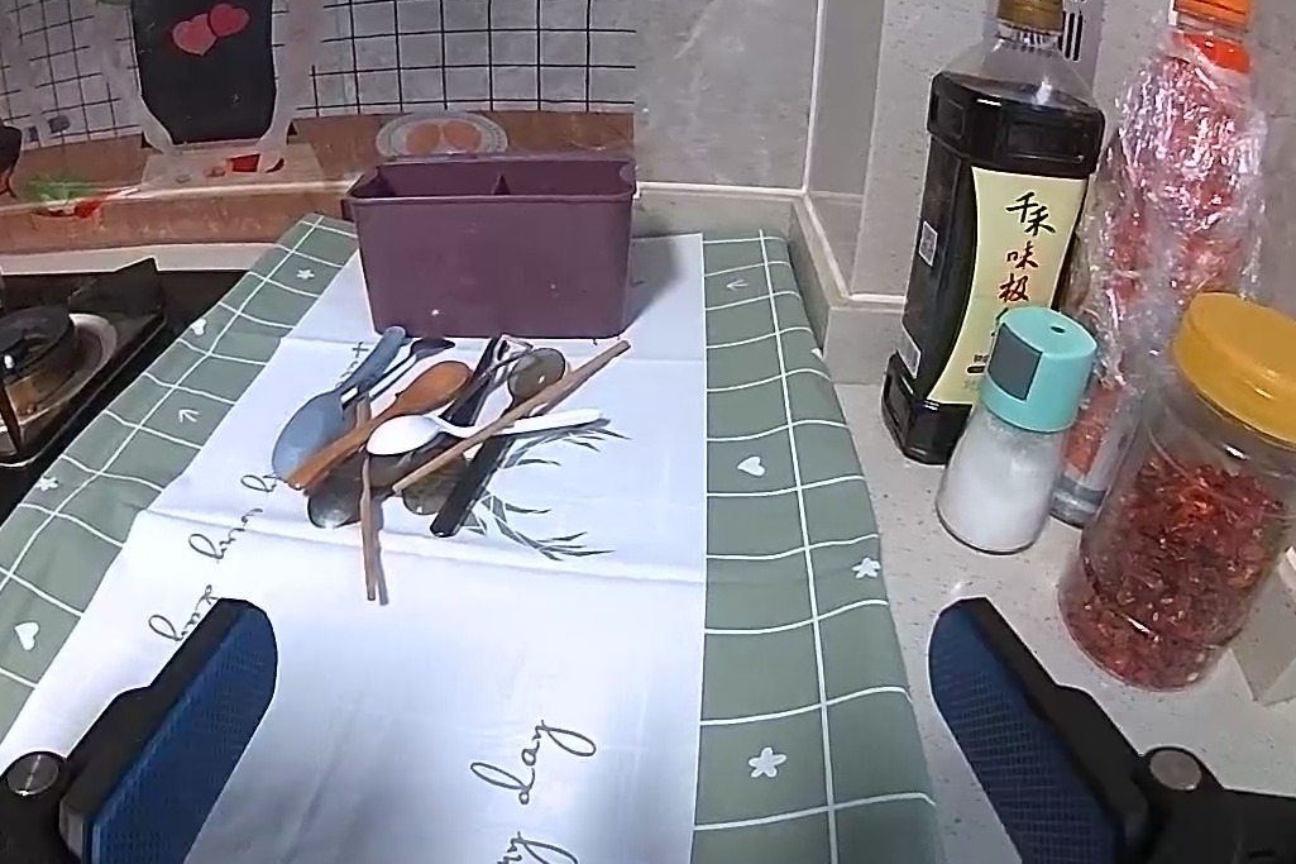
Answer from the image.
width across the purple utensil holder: 7.1 inches.
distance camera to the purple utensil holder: 19.6 inches.
